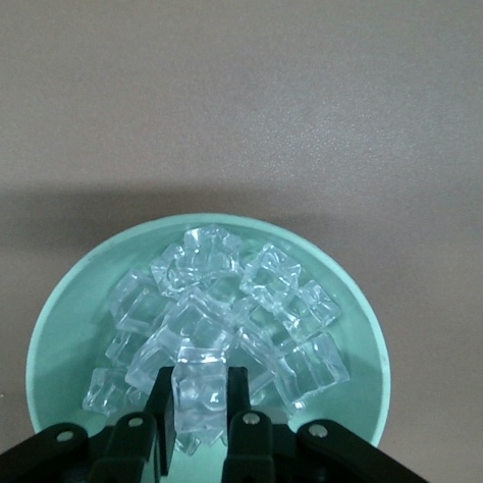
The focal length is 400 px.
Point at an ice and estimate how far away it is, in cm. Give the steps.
Location: (270, 279)
Edges: (250, 261), (290, 293)
Span in the image = sqrt((290 - 250)**2 + (293 - 261)**2) = 51 px
Real span ~ 2.1 cm
Distance = focal length * real span / span in the image = 400 * 2.1 / 51 = 16.5 cm
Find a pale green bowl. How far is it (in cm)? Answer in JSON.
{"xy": [68, 343], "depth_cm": 16.2}
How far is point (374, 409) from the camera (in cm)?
14.4
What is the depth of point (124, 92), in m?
0.179
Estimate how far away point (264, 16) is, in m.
0.172
